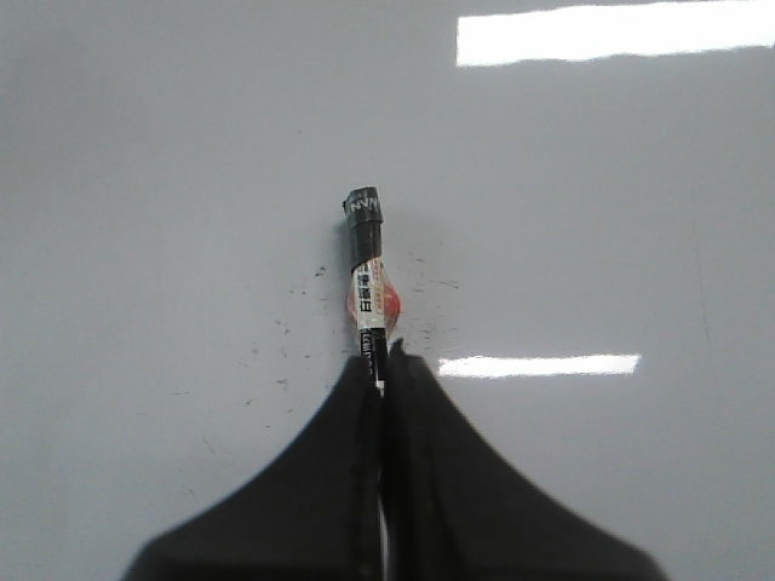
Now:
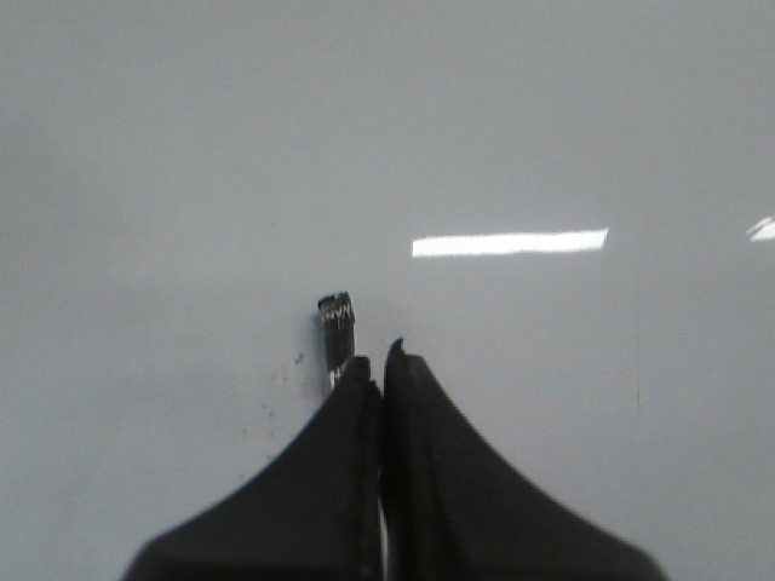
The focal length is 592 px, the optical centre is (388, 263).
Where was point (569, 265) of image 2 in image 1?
[616, 175]
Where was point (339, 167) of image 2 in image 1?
[368, 80]
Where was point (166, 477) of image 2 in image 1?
[163, 402]
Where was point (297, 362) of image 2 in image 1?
[318, 276]
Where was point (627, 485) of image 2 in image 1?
[705, 423]
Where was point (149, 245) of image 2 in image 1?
[170, 154]
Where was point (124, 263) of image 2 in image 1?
[142, 172]
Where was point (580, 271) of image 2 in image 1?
[628, 181]
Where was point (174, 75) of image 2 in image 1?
out of view
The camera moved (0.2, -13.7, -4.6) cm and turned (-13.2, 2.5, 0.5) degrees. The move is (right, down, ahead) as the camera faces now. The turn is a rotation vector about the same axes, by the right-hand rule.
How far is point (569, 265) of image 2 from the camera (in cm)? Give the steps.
Same point in image 1: (616, 175)
Lens distortion: small
Without the rotation = (616, 175) rotated by (13.2, -2.5, -0.5) degrees = (599, 29)
Parallax in y = 29 - 265 = -236 px
Pixels from centre = 29 - 263 = -234 px
Depth = (focal length × move down - pixels from centre × move ahead) / parallax = (592 × (-13.7) - (-234) × (-4.6)) / (-236) = (-8110.4 - 1076.4) / (-236) = -9186.8 / (-236) = 38.9 cm
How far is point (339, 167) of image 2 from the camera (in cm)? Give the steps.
Same point in image 1: (368, 80)
Lens distortion: small
Without the rotation = (368, 80) rotated by (13.2, -2.5, -0.5) degrees = (336, -84)
Parallax in y = -84 - 167 = -251 px
Pixels from centre = -84 - 263 = -347 px
Depth = (focal length × move down - pixels from centre × move ahead) / parallax = (592 × (-13.7) - (-347) × (-4.6)) / (-251) = (-8110.4 - 1596.2) / (-251) = -9706.6 / (-251) = 38.7 cm
